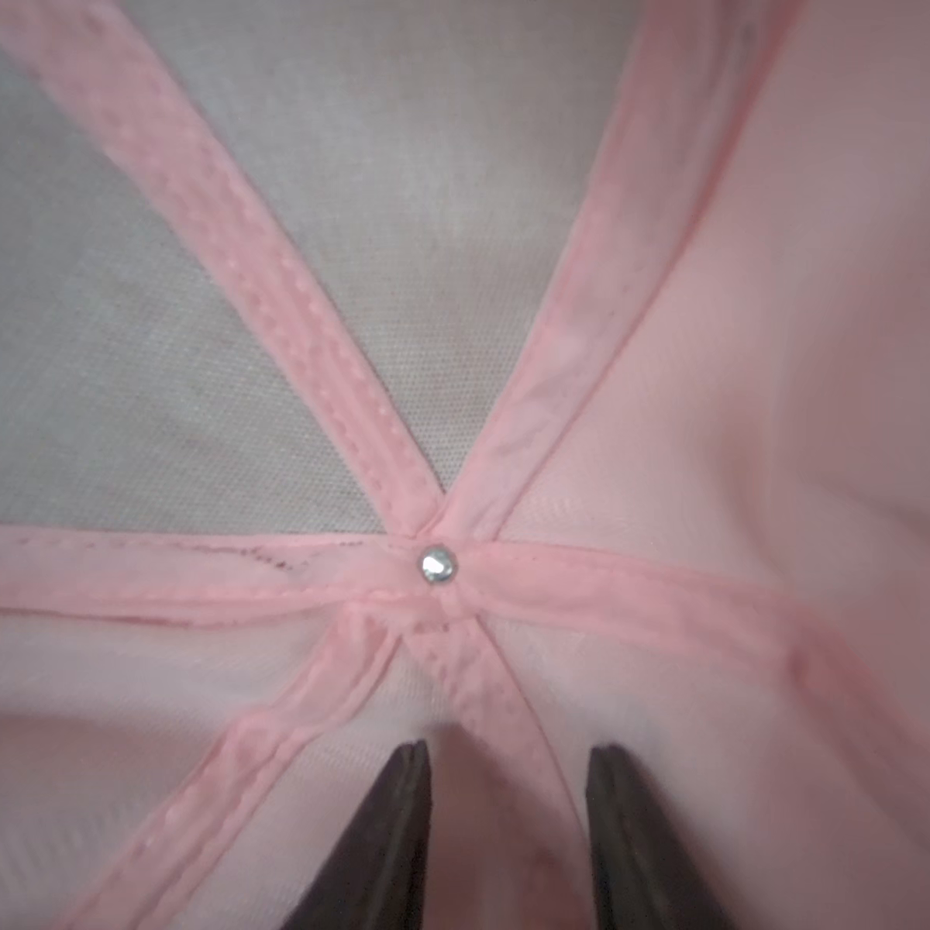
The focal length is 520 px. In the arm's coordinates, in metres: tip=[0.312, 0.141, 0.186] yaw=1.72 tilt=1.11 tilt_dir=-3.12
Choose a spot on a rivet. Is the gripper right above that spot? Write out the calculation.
Rivet: at (437, 563)
Where the gripper would land: (490, 779)
Gap right in the image ≈ -0.016 m
Gap up in the image ≈ 0.034 m
Image right, in the arm's axes = (cos(yaw), sin(yaw)) = (cos(1.72), sin(1.72)) = (-0.149, 0.989)
Image up, in the arm's axes = (-sin(yaw), cos(yaw)) = (-0.989, -0.149)
Move = gap right · image right + gap up · image up = -0.016 · (-0.149, 0.989) + 0.034 · (-0.989, -0.149) = (-0.031, -0.021) m
Goal = tip + move = (0.312, 0.141) + (-0.031, -0.021) = (0.281, 0.120) m
Length of the move = √((-0.031)² + (-0.021)²) = 0.037 m
Lined up (within 0.02 m)? 0.037 ≥ 0.02, so no
